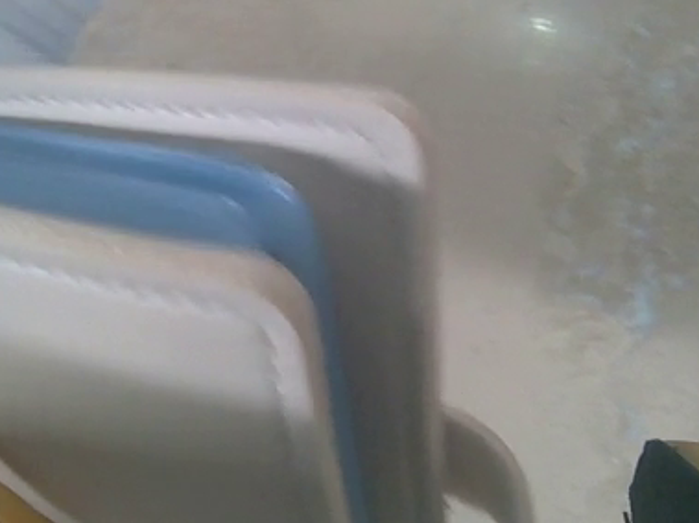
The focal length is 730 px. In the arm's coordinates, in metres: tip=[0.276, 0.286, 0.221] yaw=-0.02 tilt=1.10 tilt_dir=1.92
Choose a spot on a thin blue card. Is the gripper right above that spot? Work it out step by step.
Thin blue card: at (94, 170)
Going straight down, the gripper lands at: (314, 474)
Error right in the picture ≈ 0.004 m
Error up in the picture ≈ 0.022 m
Picture right, in the arm's axes = (cos(yaw), sin(yaw)) = (cos(-0.02), sin(-0.02)) = (1.000, -0.020)
Picture up, in the arm's axes = (-sin(yaw), cos(yaw)) = (0.020, 1.000)
Move = error right × picture right + error up × picture up = 0.004 × (1.000, -0.020) + 0.022 × (0.020, 1.000) = (0.004, 0.022) m
Target = tip + move = (0.276, 0.286) + (0.004, 0.022) = (0.280, 0.308) m
Length of the move = √(0.004² + 0.022²) = 0.022 m
Lined up (within 0.02 m)? 0.022 ≥ 0.02, so no
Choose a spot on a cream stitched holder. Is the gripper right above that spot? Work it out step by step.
Cream stitched holder: at (187, 365)
Going straight down, the gripper lands at: (314, 474)
Error right in the picture ≈ 0.013 m (measured in the arm's xy plane; from this camera angle, the point appears left of the landing spot)
Error up in the picture ≈ 0.002 m
Picture right, in the arm's axes = (cos(yaw), sin(yaw)) = (cos(-0.02), sin(-0.02)) = (1.000, -0.020)
Picture up, in the arm's axes = (-sin(yaw), cos(yaw)) = (0.020, 1.000)
Move = error right × picture right + error up × picture up = 0.013 × (1.000, -0.020) + 0.002 × (0.020, 1.000) = (0.013, 0.002) m
Target = tip + move = (0.276, 0.286) + (0.013, 0.002) = (0.289, 0.288) m
Length of the move = √(0.013² + 0.002²) = 0.013 m
Lined up (within 0.02 m)? 0.013 < 0.02, so yes
